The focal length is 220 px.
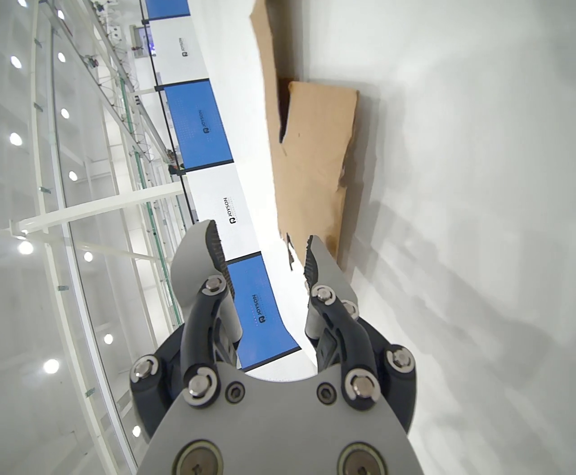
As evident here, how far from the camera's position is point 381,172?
97 millimetres

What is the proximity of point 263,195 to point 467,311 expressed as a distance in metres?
0.303

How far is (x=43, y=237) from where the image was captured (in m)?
3.074

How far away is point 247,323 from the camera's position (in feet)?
8.925

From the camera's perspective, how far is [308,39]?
0.386ft

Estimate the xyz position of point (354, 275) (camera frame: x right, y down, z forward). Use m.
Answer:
(0.050, 0.022, 0.146)

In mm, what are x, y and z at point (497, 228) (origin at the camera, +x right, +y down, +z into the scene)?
(63, -4, 59)

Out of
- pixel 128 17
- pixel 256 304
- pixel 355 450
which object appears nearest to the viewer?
pixel 355 450

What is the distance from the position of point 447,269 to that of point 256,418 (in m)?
0.081

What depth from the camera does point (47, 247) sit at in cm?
321.4

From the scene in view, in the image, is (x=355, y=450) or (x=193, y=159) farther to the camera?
(x=193, y=159)

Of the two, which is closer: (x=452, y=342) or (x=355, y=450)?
(x=355, y=450)

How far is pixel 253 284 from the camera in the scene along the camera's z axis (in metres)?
2.810

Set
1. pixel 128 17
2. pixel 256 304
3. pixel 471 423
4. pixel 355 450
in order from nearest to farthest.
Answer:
pixel 355 450
pixel 471 423
pixel 256 304
pixel 128 17

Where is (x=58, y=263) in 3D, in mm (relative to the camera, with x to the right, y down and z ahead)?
(-3647, 329, 3309)

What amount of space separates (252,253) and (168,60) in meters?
3.419

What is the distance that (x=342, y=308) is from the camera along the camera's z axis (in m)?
0.086

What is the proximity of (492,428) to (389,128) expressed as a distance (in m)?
0.125

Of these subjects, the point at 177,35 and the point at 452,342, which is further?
the point at 177,35

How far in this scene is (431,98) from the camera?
0.066 m

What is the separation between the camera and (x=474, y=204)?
2.50 inches

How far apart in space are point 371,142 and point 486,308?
0.258ft
